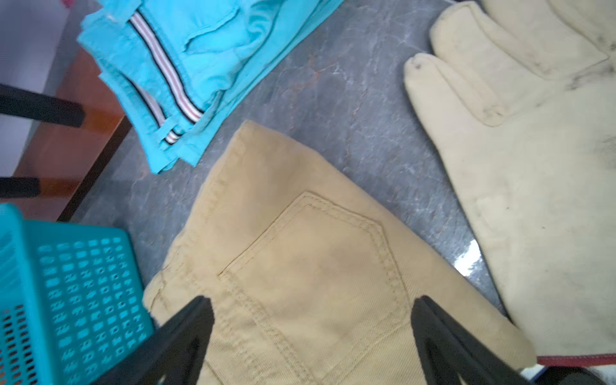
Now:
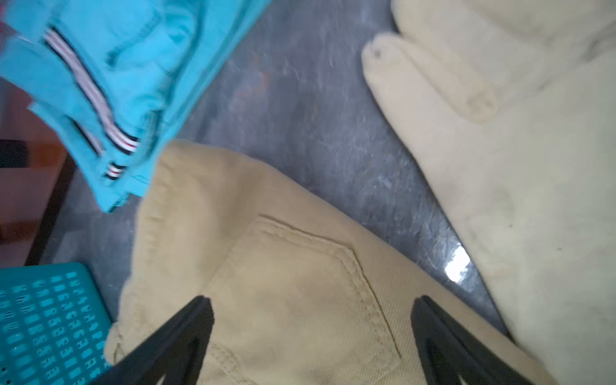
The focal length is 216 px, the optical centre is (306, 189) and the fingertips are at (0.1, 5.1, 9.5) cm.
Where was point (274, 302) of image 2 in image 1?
[307, 264]
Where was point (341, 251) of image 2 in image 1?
[372, 226]
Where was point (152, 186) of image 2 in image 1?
[227, 154]
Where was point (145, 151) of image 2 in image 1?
[204, 123]
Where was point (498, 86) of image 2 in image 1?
[506, 101]
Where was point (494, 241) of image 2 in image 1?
[494, 219]
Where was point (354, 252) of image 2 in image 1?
[383, 228]
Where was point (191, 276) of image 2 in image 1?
[241, 234]
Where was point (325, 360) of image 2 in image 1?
[346, 316]
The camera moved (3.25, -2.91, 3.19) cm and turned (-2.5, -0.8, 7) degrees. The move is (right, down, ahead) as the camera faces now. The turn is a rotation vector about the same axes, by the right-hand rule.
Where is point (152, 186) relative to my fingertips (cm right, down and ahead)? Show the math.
In image 1: (227, 154)
Lens distortion: small
With the camera's turn undone = (227, 154) rotated by (2.5, 0.8, -7) degrees = (226, 154)
Parallax in x = 226 − 152 = 74 px
Pixels from centre = 226 − 306 = -80 px
Depth = (focal length × move right − pixels from centre × move ahead) / parallax = (216 × 3.25 − (-80) × 3.19) / 74 = (702 − (-255.2)) / 74 = 957.2 / 74 = 12.9 cm
Right of the camera = (x − centre x) × depth / focal length = (152 − 306) × 12.9 / 216 = -9.2 cm
Down from the camera = (y − centre y) × depth / focal length = (186 − 189) × 12.9 / 216 = -0.2 cm
Offset = (right, down, depth) − fingertips = (-9.2, -0.2, 12.9) − (0.1, 5.1, 9.5) = (-9.3, -5.3, 3.4) cm
Would the fingertips close on that exact spot? no
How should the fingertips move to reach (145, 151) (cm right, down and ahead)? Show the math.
In image 1: (204, 123)
Lens distortion: small
With the camera's turn undone = (204, 123) rotated by (2.5, 0.8, -7) degrees = (198, 126)
Parallax in x = 198 − 145 = 53 px
Pixels from centre = 198 − 306 = -108 px
Depth = (focal length × move right − pixels from centre × move ahead) / parallax = (216 × 3.25 − (-108) × 3.19) / 53 = (702 − (-344.52)) / 53 = 1046.52 / 53 = 19.7 cm
Right of the camera ≈ -14.8 cm
Down from the camera ≈ -3.3 cm
Offset = (right, down, depth) − fingertips = (-14.8, -3.3, 19.7) − (0.1, 5.1, 9.5) = (-14.9, -8.4, 10.2) cm
Would the fingertips close on that exact spot? no
